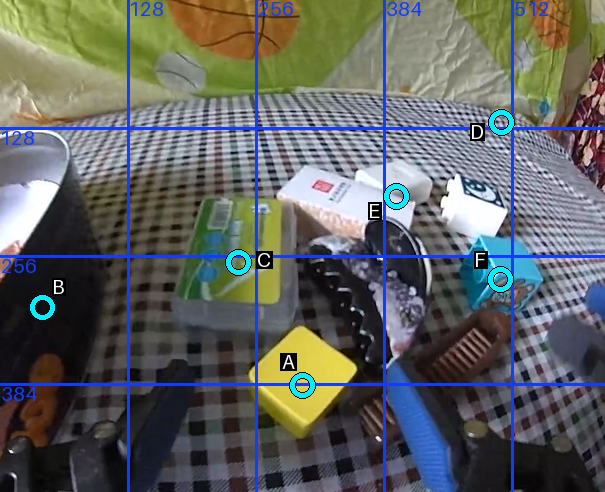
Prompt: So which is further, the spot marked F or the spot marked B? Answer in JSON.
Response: {"result": "spot marked F"}

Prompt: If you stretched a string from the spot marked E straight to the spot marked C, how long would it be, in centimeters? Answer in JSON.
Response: {"result_cm": 10.7}

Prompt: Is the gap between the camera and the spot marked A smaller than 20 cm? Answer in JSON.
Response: {"result": true}

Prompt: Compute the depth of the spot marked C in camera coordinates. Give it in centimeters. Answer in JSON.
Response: {"result_cm": 14.0}

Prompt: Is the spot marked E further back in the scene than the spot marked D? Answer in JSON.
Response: {"result": false}

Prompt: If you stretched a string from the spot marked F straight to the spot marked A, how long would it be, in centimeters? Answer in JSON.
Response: {"result_cm": 11.7}

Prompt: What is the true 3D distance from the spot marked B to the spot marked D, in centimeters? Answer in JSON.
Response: {"result_cm": 58.3}

